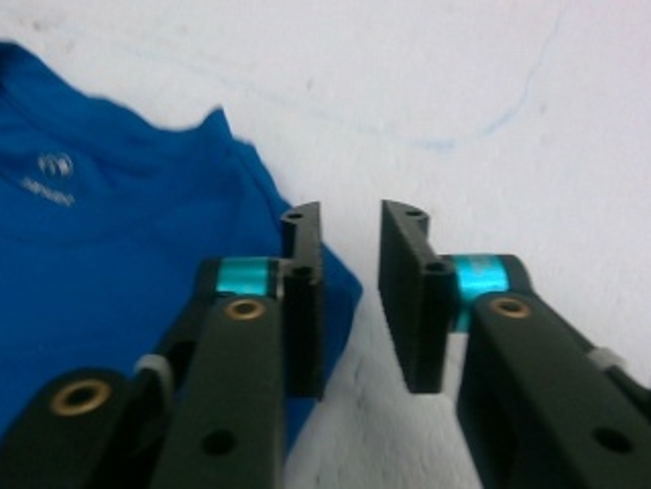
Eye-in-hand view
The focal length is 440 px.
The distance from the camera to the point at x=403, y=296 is 8.8 cm.
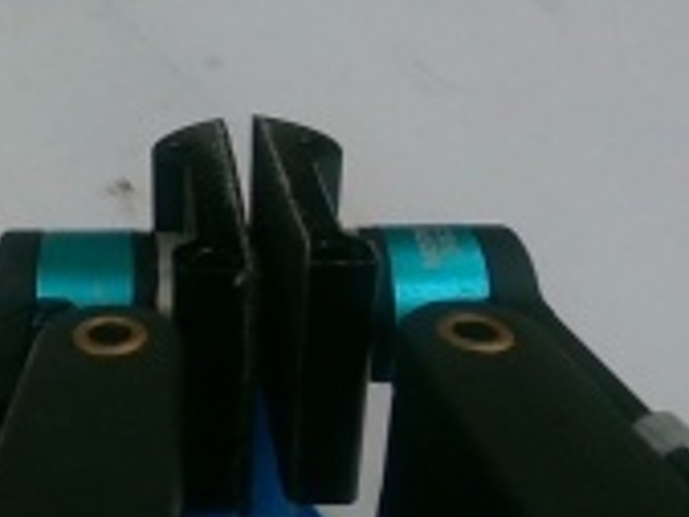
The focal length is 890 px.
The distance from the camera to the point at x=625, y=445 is 6.7 cm.
